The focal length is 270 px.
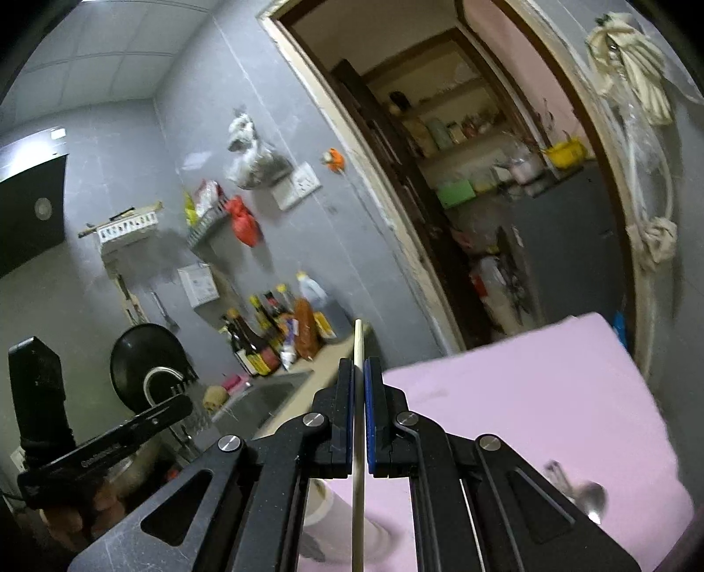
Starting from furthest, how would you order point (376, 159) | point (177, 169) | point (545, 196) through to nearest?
point (177, 169) → point (545, 196) → point (376, 159)

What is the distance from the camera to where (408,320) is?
835 mm

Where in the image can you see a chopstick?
(357, 423)

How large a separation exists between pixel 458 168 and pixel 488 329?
1146 mm

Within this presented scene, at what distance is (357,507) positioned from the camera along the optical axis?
0.084m

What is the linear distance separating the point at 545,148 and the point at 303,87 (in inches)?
59.51

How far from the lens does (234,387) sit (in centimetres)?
91.0

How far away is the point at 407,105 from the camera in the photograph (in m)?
1.558

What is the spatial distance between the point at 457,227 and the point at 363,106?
1034mm

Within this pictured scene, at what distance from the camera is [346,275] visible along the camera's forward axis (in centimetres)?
85.7

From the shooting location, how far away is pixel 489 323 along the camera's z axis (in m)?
1.601

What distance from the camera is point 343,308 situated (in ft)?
2.986

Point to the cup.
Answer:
(348, 528)

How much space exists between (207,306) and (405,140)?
1.490 metres

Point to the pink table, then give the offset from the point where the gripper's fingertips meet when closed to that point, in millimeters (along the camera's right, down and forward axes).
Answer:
[506,396], offset (217, 105, 194)

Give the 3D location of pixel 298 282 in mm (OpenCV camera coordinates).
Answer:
(-194, -52, 945)

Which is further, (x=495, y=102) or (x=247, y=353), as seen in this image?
(x=495, y=102)

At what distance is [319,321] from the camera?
0.847m

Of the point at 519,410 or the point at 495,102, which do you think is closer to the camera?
the point at 519,410

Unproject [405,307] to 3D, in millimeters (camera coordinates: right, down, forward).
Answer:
(160, 30, 821)
